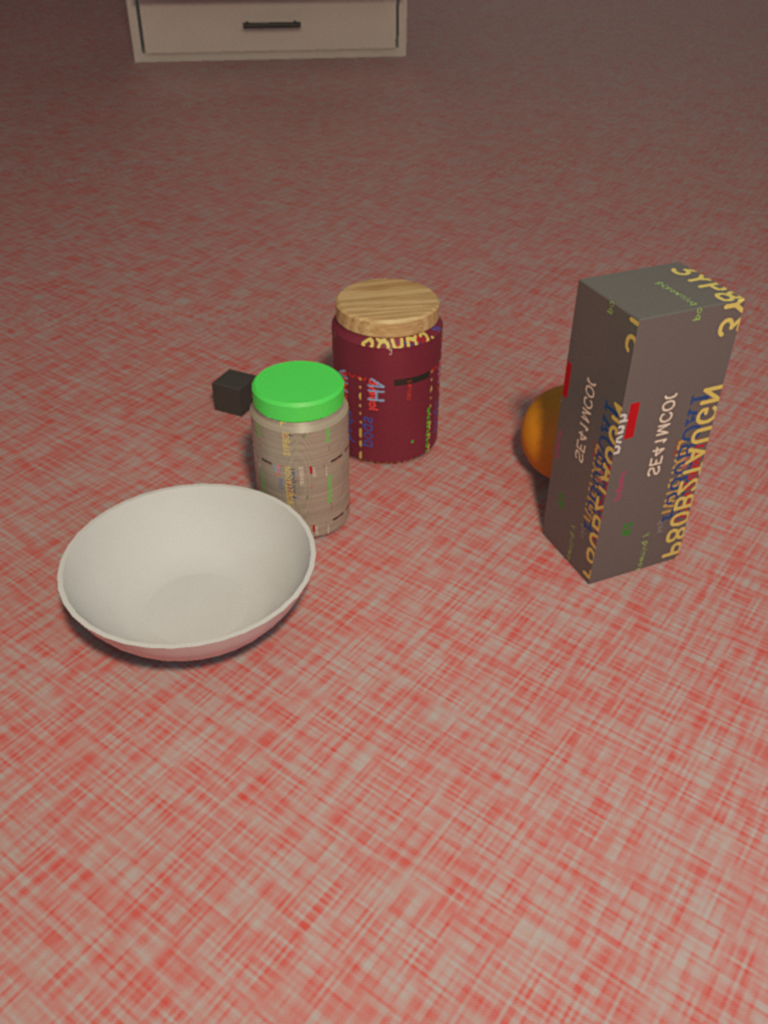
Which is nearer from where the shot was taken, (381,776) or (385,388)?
(381,776)

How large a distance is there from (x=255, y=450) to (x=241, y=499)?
35 mm

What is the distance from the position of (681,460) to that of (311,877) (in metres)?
0.343

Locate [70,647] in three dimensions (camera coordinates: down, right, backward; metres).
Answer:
(0.086, -0.198, -0.576)

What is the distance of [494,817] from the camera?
1.574 ft

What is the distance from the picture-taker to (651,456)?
0.576 m

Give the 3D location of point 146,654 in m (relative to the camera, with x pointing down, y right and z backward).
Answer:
(0.082, -0.137, -0.524)

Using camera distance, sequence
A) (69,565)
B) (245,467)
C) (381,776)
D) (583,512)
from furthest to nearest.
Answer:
(245,467), (583,512), (69,565), (381,776)

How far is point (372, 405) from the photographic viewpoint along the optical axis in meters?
0.704

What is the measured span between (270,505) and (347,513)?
7.0 cm

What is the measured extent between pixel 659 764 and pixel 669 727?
2.9cm

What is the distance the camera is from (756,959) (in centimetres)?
42.1

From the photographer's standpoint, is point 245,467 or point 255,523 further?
point 245,467

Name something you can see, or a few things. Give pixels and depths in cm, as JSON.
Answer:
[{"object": "block", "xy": [233, 392], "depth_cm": 78.6}, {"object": "bowl", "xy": [187, 570], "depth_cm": 62.8}]

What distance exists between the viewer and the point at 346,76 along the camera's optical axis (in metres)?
1.868

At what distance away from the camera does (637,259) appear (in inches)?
43.15

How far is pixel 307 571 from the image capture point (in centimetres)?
56.4

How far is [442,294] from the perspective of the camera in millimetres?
1010
